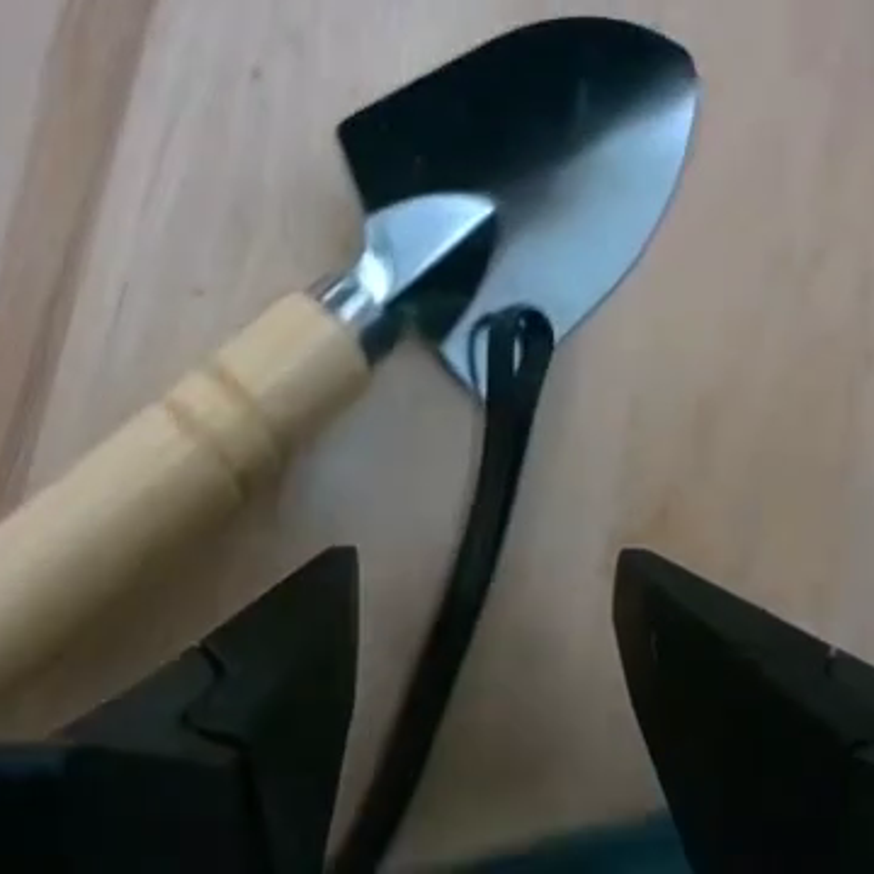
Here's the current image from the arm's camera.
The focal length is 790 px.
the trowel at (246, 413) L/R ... left
